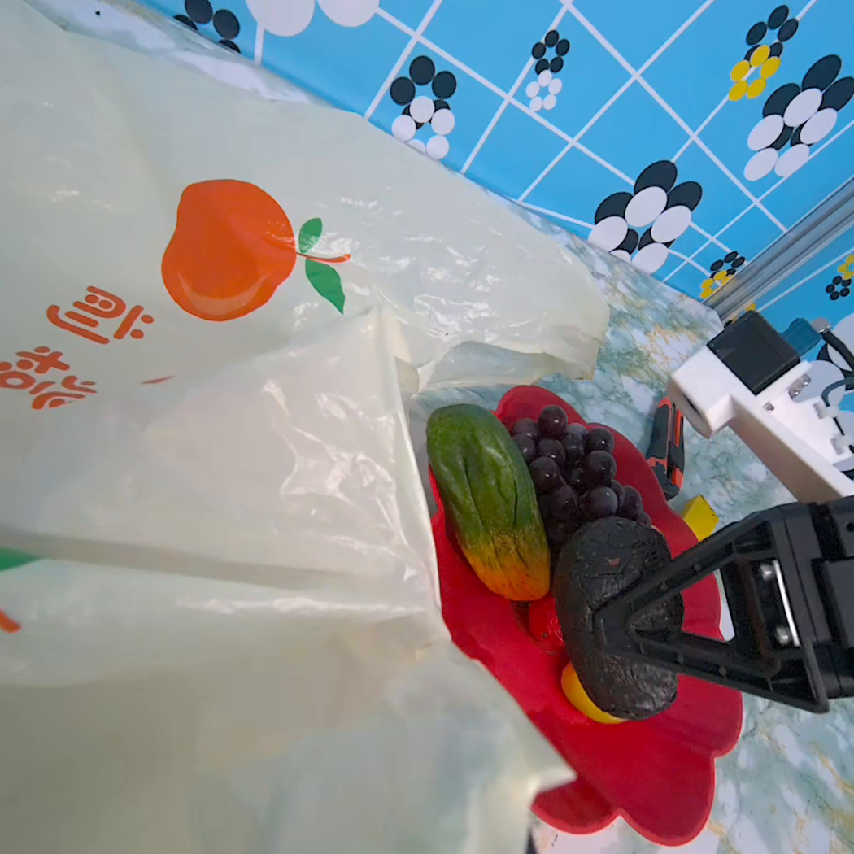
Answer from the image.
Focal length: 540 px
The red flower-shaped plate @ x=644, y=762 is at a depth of 31.1cm.
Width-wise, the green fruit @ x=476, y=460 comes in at 4.7cm.
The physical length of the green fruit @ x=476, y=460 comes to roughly 11.6cm.
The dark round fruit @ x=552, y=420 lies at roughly 33.9cm from the camera.
